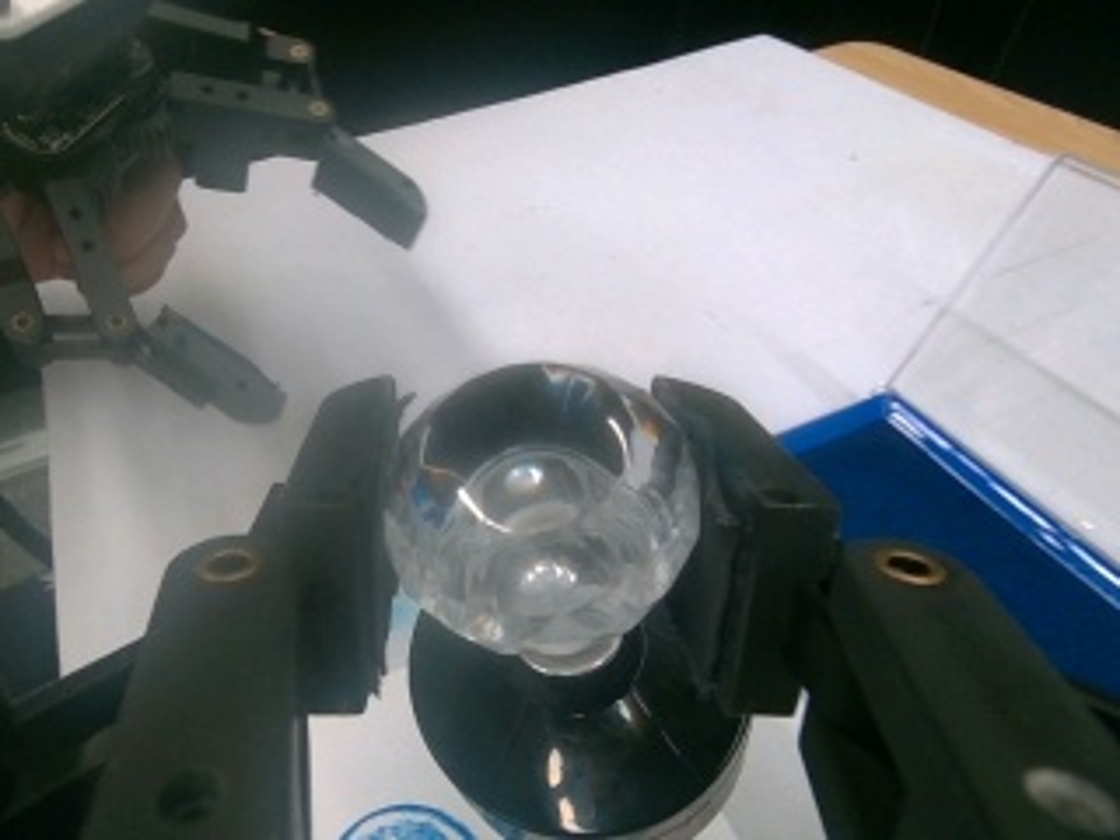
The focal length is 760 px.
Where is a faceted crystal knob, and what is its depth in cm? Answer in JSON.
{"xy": [540, 512], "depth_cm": 8.4}
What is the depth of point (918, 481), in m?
0.230
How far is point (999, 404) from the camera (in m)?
0.270
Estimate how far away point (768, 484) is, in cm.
7.8
